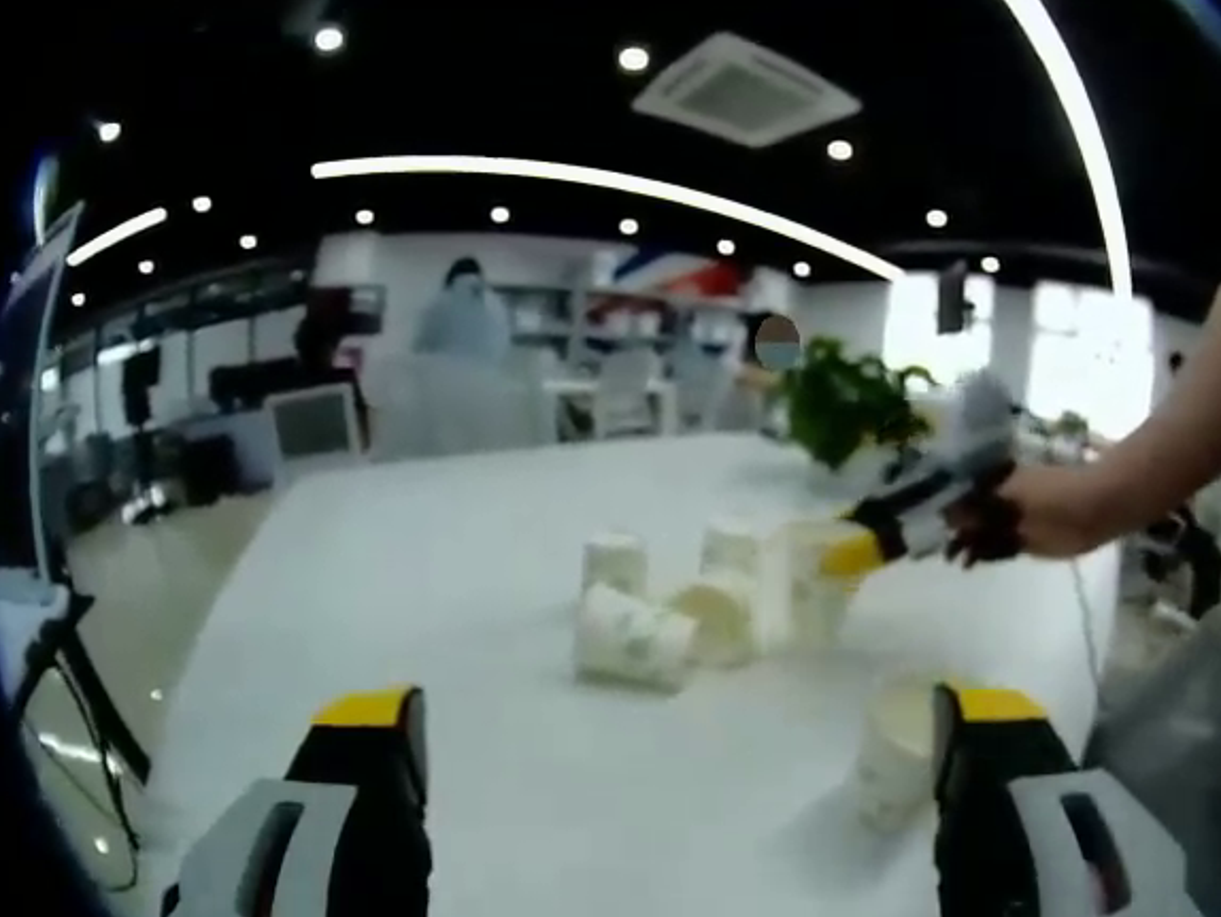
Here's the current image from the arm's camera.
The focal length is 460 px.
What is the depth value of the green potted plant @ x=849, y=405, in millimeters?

About 728 mm

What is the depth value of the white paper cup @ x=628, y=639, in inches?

About 12.5 in

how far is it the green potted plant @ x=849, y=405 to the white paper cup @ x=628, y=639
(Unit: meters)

About 0.594 m

